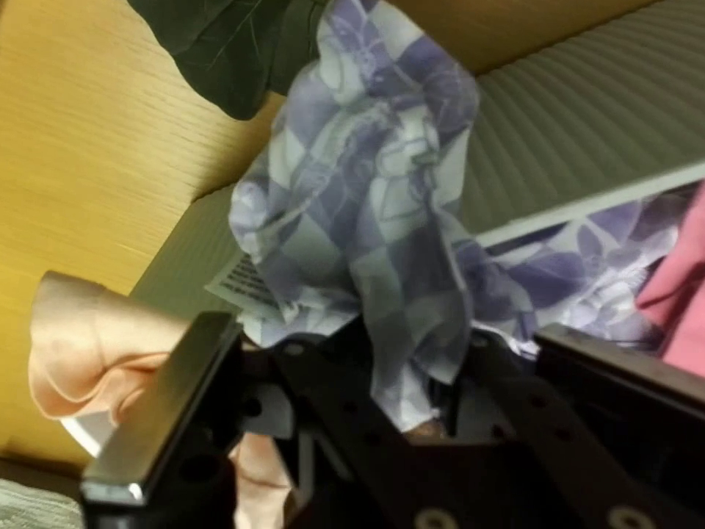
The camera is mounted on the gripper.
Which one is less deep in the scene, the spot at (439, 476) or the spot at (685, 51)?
The spot at (439, 476).

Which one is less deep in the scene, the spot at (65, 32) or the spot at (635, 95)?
The spot at (635, 95).

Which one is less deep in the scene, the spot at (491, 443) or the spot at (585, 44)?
The spot at (491, 443).

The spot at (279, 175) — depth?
152 mm.

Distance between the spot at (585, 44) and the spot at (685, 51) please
60 mm.

